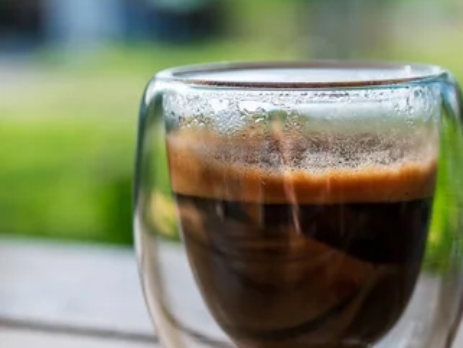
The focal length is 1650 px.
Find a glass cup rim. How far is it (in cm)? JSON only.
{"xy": [303, 75], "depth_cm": 32.4}
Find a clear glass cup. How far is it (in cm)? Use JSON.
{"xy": [306, 238], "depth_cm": 28.2}
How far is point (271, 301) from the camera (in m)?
0.287
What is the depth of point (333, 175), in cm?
28.2
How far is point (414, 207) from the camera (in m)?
0.294
